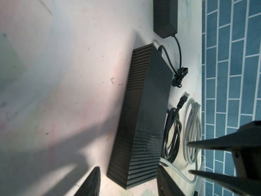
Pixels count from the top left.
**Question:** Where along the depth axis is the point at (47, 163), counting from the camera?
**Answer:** 72 mm

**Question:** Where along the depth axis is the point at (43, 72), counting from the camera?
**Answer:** 74 mm

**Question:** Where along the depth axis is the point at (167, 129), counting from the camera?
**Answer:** 187 mm

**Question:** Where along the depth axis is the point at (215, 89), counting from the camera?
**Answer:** 528 mm

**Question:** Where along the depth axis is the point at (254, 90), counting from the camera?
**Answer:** 448 mm

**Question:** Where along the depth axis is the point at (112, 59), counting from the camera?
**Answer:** 117 mm

